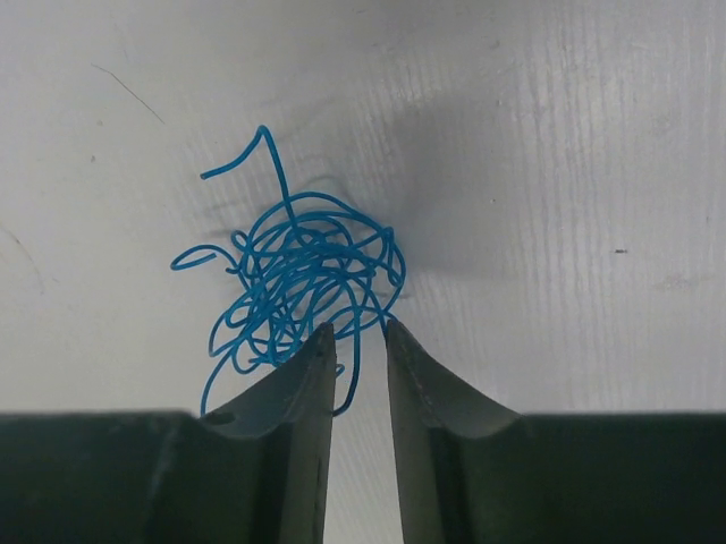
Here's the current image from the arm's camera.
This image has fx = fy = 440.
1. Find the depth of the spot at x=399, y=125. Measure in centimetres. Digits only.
15.5
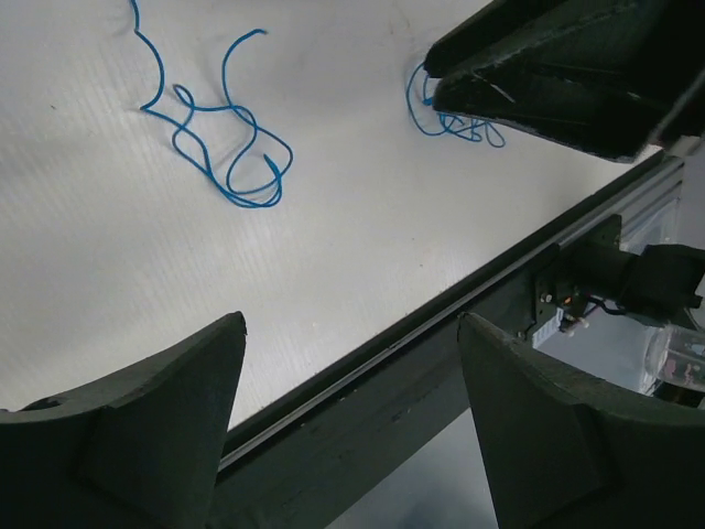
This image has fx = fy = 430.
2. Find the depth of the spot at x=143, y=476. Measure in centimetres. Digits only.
8.0
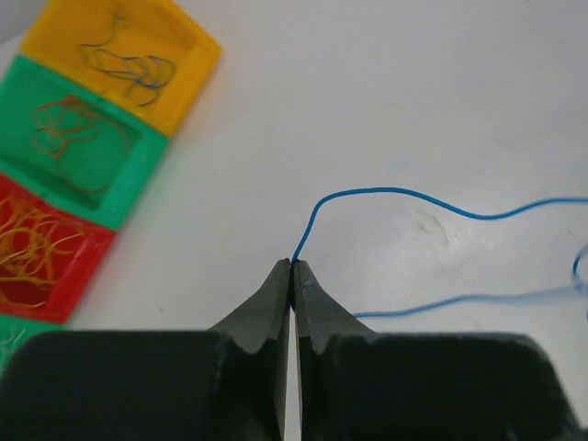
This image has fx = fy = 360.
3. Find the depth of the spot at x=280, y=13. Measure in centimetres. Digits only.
42.6
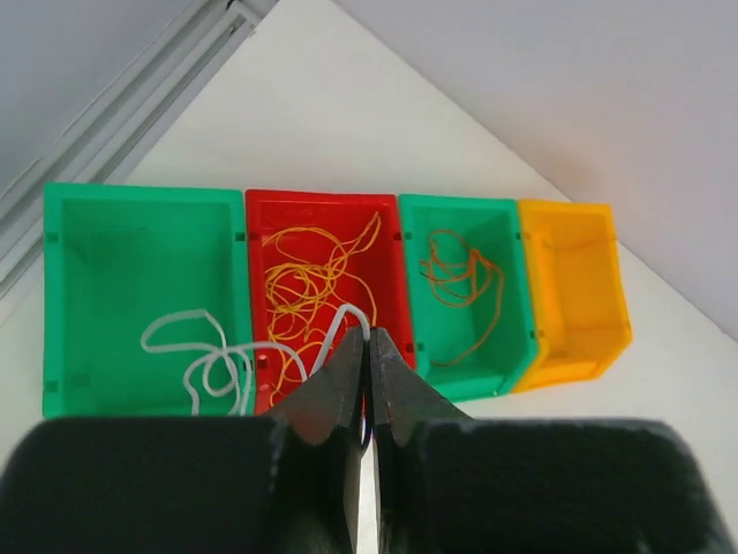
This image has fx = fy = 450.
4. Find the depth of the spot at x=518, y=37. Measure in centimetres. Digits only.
40.4
